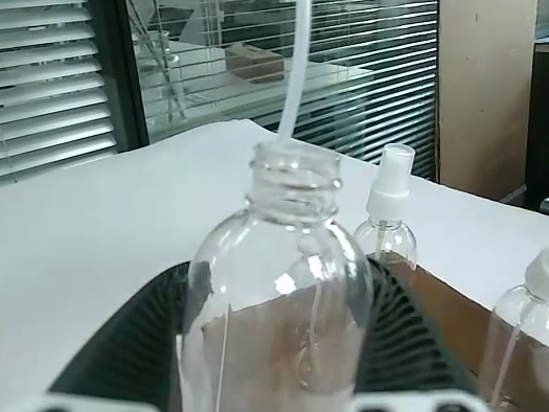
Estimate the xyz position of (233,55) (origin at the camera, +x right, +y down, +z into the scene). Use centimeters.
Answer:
(-7.1, -26.1, 81.4)

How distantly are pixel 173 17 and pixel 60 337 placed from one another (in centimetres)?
52.6

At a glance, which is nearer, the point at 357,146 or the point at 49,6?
the point at 49,6

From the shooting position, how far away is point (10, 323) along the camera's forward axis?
39.3cm

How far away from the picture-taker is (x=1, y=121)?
61.1 centimetres

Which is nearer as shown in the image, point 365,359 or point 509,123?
point 365,359

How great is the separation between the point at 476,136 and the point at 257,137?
2.215 feet

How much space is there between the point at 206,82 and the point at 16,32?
296mm

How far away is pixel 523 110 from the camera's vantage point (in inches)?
51.12

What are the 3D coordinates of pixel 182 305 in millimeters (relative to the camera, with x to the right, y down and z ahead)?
(-22, 23, 112)

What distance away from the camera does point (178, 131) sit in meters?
0.794

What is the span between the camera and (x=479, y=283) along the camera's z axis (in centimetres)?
39.9

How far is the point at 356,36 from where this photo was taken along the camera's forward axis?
0.967 metres

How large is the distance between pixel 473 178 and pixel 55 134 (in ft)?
3.253

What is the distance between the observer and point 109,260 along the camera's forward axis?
467 mm

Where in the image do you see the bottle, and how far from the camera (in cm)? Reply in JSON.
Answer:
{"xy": [275, 320], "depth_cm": 10.6}

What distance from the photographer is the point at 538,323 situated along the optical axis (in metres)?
0.212

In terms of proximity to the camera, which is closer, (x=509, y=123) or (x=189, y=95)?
(x=189, y=95)
